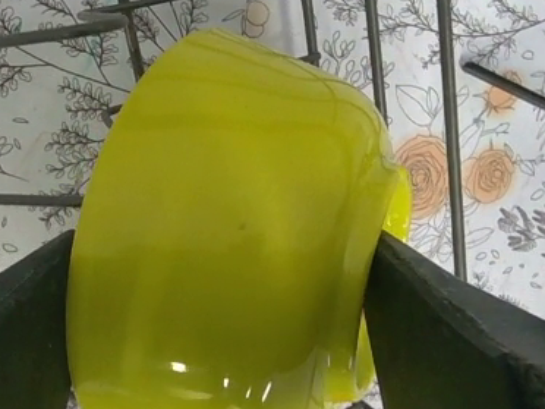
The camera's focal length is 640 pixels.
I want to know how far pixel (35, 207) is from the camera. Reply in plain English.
The scene depth at pixel (35, 207) is 8.4 inches.
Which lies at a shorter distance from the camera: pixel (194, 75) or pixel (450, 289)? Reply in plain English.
Looking at pixel (194, 75) and pixel (450, 289), the camera sits closer to pixel (450, 289).
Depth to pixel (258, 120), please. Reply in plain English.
Relative to the camera, pixel (258, 120) sits at a depth of 4.9 inches.
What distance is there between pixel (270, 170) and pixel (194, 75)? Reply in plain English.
Straight-line distance, pixel (270, 170) to pixel (194, 75): 1.1 inches.
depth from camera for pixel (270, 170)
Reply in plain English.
From the look of it, pixel (270, 170) is 4.8 inches from the camera.
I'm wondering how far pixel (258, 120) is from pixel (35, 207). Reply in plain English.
Straight-line distance, pixel (35, 207) to pixel (258, 120): 4.7 inches.
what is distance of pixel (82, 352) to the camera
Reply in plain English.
The distance from the camera to pixel (82, 352) is 4.7 inches.
